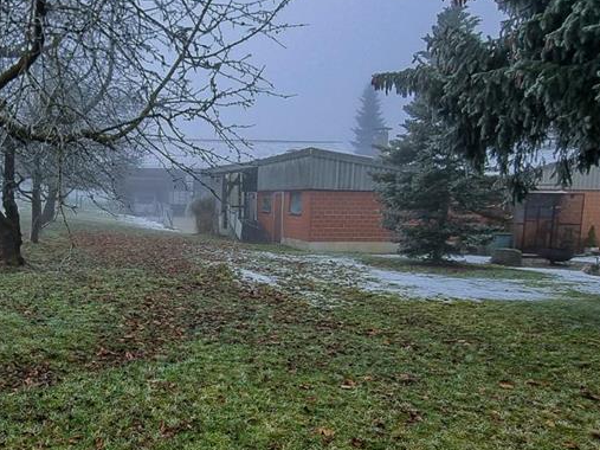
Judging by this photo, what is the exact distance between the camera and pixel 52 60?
13.2 ft

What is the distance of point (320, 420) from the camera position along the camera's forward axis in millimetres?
4131

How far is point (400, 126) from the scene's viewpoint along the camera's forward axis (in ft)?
60.3

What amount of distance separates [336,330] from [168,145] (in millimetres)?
3674

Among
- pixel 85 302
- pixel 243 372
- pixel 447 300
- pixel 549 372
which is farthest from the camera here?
pixel 447 300

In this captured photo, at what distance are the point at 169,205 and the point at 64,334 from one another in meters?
36.8

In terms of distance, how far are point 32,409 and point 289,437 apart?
182cm

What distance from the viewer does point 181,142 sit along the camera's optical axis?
14.5 ft

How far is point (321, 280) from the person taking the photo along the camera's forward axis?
1233 cm

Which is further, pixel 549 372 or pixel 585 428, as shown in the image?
pixel 549 372

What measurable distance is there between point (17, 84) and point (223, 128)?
6.58 ft

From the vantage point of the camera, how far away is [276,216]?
23.4 m

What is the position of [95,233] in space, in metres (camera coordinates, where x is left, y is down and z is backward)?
(8.31, 0.32, -21.86)

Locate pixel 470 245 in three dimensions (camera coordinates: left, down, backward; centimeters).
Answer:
(-448, 66, -1789)

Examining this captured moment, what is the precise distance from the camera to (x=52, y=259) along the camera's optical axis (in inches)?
500

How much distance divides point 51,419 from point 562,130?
696cm

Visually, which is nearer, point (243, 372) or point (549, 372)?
point (243, 372)

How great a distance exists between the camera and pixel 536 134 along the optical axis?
27.3ft

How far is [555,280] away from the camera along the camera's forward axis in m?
14.8

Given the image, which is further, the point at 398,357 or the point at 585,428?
the point at 398,357

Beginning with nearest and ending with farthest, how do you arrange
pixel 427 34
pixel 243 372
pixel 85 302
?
1. pixel 243 372
2. pixel 85 302
3. pixel 427 34

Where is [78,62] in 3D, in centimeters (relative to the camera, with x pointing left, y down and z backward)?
(206, -151, -506)

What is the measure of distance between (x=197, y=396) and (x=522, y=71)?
17.7ft
